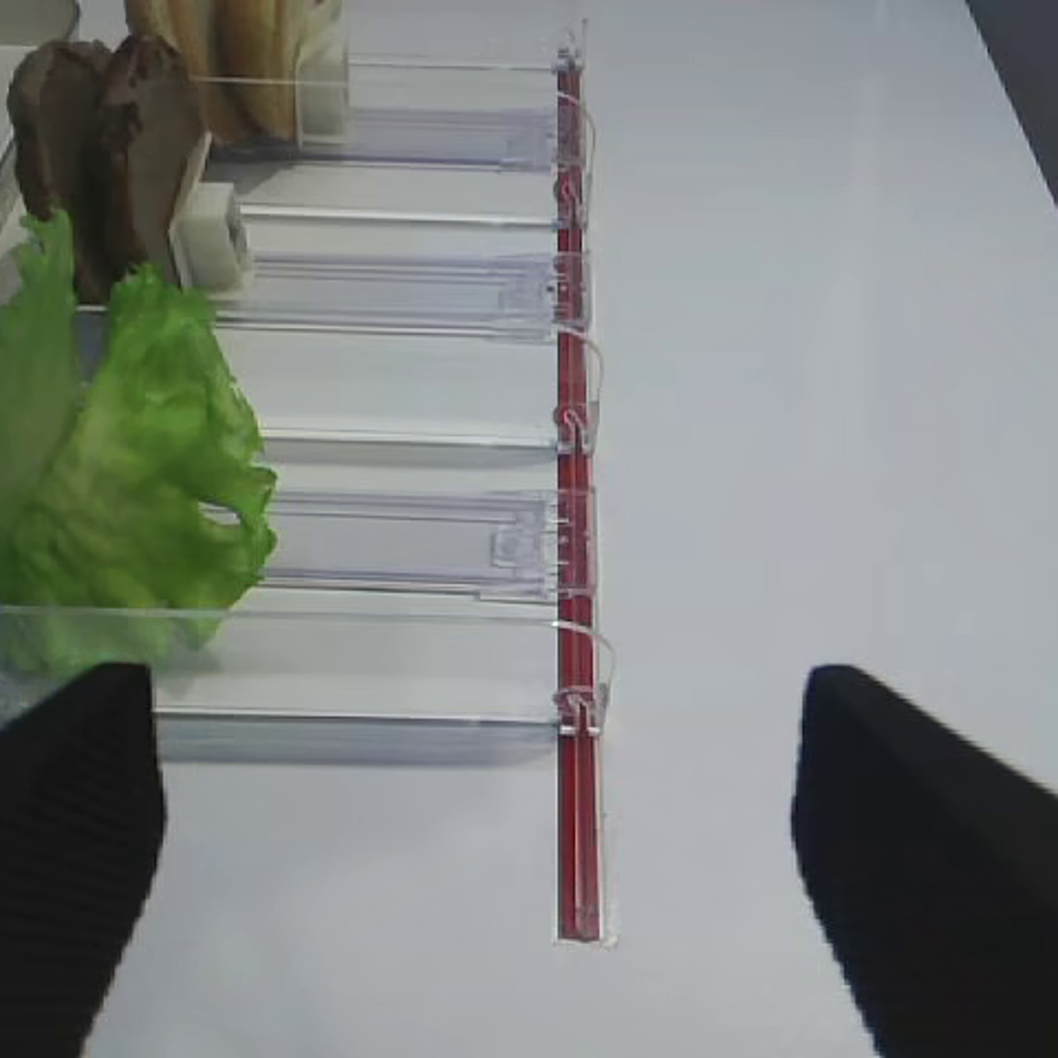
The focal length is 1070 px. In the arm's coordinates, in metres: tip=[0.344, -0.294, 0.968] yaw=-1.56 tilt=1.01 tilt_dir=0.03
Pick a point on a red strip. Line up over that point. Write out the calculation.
Red strip: at (580, 664)
Going straight down, the gripper lands at: (487, 1016)
Gap right in the image: about 0.027 m
Gap up in the image: about 0.094 m
Image right, in the arm's axes = (cos(yaw), sin(yaw)) = (cos(-1.56), sin(-1.56)) = (0.011, -1.000)
Image up, in the arm's axes = (-sin(yaw), cos(yaw)) = (1.000, 0.011)
Move = gap right * image right + gap up * image up = 0.027 * (0.011, -1.000) + 0.094 * (1.000, 0.011) = (0.094, -0.026) m
Target = tip + move = (0.344, -0.294) + (0.094, -0.026) = (0.438, -0.320) m
Distance to move = sqrt(0.094^2 + (-0.026)^2) = 0.098 m
Lined up before the move (within 0.02 m)? 0.098 >= 0.02, so no
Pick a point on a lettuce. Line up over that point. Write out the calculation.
Lettuce: at (87, 472)
Going straight down, the gripper lands at: (487, 1016)
Gap right in the image: about -0.107 m
Gap up in the image: about 0.120 m
Image right, in the arm's axes = (cos(yaw), sin(yaw)) = (cos(-1.56), sin(-1.56)) = (0.011, -1.000)
Image up, in the arm's axes = (-sin(yaw), cos(yaw)) = (1.000, 0.011)
Move = gap right * image right + gap up * image up = -0.107 * (0.011, -1.000) + 0.120 * (1.000, 0.011) = (0.119, 0.108) m
Target = tip + move = (0.344, -0.294) + (0.119, 0.108) = (0.463, -0.186) m
Distance to move = sqrt(0.119^2 + 0.108^2) = 0.161 m
Lined up before the move (within 0.02 m)? 0.161 >= 0.02, so no
